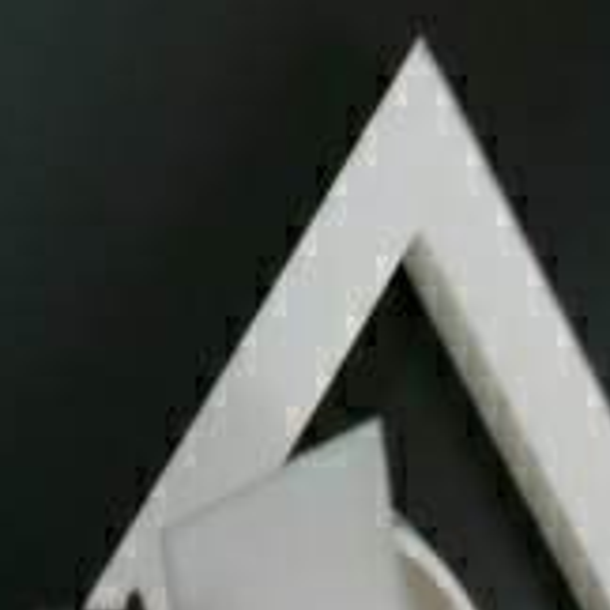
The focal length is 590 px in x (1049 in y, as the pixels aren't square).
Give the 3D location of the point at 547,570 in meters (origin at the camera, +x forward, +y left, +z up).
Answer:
(0.187, -0.079, -0.049)

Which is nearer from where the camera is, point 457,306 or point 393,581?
point 393,581

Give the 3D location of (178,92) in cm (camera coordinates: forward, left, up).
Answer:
(18.2, 3.7, 3.5)

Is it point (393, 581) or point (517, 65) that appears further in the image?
point (517, 65)

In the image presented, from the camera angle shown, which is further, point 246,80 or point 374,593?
point 246,80

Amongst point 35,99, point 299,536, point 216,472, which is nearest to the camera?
point 299,536

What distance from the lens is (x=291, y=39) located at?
7.27 inches

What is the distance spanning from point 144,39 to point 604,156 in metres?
0.15

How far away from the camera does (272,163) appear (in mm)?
184

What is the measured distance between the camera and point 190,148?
0.18 meters

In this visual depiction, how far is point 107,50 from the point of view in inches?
7.10

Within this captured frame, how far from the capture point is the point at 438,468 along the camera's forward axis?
186 millimetres

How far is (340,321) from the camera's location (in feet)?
0.51

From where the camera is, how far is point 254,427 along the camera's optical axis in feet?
0.50

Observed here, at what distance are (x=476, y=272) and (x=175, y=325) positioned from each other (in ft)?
0.29

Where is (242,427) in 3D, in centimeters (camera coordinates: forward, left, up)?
(15.3, 1.6, -1.8)

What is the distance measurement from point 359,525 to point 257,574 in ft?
0.06

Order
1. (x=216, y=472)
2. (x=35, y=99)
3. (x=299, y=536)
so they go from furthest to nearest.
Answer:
1. (x=35, y=99)
2. (x=216, y=472)
3. (x=299, y=536)

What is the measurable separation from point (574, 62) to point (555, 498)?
0.08m

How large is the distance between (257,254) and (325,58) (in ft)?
0.13

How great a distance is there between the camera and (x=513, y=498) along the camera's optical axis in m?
0.19

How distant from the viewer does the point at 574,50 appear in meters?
0.19

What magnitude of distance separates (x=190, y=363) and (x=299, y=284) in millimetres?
44
